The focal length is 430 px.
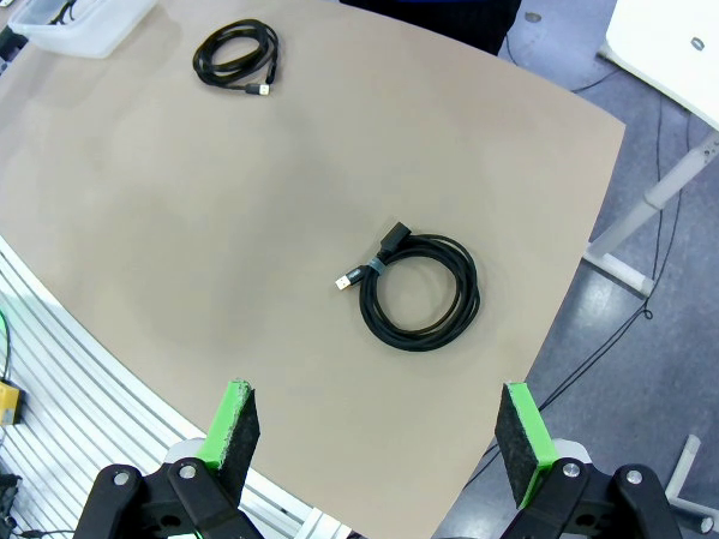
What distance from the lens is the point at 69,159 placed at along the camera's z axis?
569 millimetres

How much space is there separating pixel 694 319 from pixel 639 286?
0.276 m

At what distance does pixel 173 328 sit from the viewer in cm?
47.0

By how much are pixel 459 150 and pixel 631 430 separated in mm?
1196

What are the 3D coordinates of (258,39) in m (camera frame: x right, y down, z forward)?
(-0.150, -0.343, 0.573)

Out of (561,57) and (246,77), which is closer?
(246,77)

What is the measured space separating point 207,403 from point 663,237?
1572mm

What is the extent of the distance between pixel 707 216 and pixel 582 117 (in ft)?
4.455

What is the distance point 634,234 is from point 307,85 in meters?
1.316

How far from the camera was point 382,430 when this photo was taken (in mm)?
417

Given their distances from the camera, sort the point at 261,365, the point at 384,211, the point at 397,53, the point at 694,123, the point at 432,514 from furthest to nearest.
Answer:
the point at 694,123
the point at 397,53
the point at 384,211
the point at 261,365
the point at 432,514

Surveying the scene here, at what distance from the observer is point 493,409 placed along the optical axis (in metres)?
0.411

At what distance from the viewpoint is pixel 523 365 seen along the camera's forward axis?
1.380 ft

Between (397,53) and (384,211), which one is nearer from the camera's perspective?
(384,211)

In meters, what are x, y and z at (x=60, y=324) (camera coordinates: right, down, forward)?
(-0.535, 0.095, 0.644)

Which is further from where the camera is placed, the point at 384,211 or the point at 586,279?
the point at 586,279

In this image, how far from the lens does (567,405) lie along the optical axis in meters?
1.205

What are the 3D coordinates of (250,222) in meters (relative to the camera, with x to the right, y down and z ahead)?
(-0.128, -0.055, 0.498)

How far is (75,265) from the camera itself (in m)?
0.511

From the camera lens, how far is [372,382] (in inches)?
17.03

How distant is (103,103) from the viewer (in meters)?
0.594

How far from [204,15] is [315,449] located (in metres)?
0.695

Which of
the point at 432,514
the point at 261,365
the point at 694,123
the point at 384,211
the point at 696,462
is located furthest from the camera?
the point at 694,123
